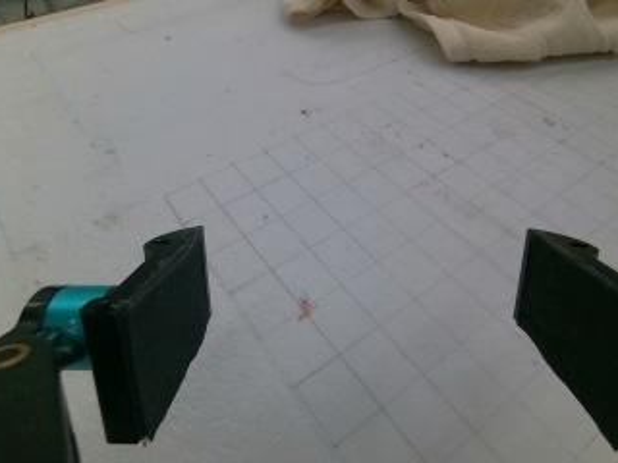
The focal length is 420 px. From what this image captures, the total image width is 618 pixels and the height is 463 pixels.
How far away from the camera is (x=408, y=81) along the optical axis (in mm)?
280

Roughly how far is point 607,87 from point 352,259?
224mm

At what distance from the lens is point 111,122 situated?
10.18 inches

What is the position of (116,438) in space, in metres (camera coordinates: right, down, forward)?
(-0.032, 0.035, 0.071)

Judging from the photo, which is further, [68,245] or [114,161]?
[114,161]

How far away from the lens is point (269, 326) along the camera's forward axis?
0.538ft

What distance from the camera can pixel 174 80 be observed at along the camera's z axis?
0.953 feet

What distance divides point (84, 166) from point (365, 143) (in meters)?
0.156

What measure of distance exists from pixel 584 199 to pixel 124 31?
1.160 feet

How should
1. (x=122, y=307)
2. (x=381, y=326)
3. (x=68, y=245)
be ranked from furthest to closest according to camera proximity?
1. (x=68, y=245)
2. (x=381, y=326)
3. (x=122, y=307)

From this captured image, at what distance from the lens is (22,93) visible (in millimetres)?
285

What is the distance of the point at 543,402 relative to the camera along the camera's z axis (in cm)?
14.0

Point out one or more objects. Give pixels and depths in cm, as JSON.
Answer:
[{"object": "towel", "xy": [533, 26], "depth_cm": 28.2}]

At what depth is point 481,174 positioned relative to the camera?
8.53 inches

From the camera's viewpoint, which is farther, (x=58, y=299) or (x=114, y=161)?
(x=114, y=161)

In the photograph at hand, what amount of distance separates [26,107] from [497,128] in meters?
0.295

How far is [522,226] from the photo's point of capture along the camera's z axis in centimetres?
19.3

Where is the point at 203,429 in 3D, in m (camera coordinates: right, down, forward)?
(-0.035, 0.066, 0.140)
